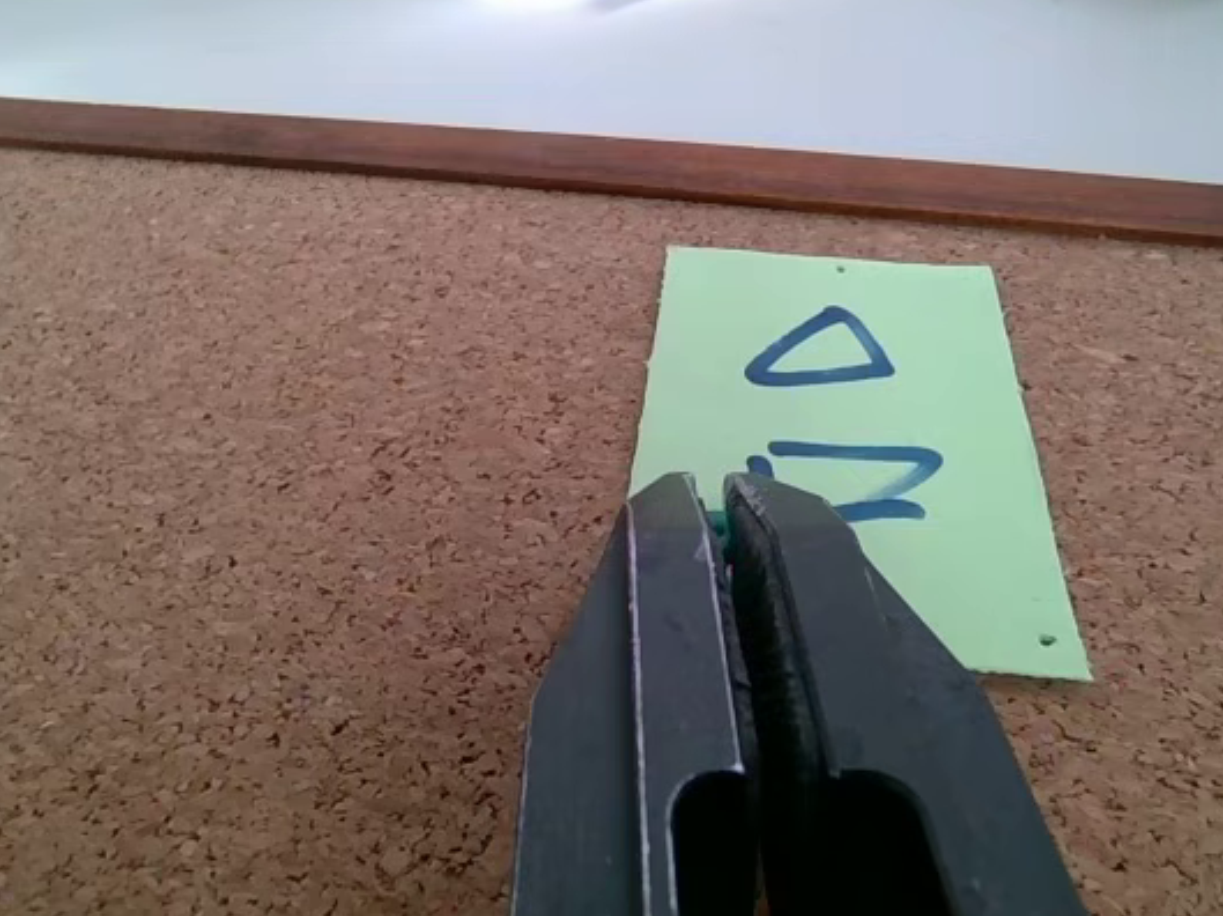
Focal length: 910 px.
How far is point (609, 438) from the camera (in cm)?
13.7
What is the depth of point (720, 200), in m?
0.181
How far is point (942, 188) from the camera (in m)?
0.178
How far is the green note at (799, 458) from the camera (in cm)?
13.1
